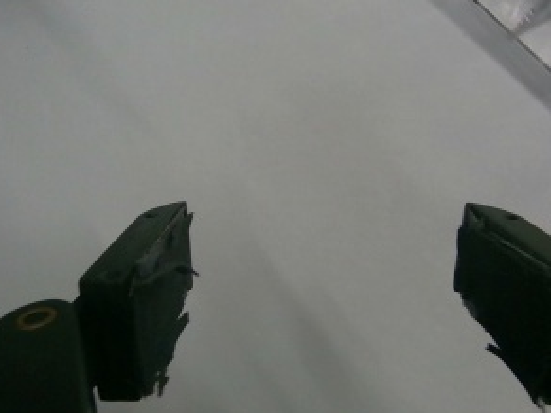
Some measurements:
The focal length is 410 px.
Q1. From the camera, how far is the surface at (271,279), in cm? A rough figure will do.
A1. 17 cm

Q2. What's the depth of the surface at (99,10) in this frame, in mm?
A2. 212 mm

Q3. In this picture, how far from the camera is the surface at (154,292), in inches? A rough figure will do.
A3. 3 in

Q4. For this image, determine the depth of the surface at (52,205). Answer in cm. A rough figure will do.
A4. 17 cm

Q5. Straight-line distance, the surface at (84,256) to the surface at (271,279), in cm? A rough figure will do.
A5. 7 cm

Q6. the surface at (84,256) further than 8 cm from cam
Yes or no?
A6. Yes

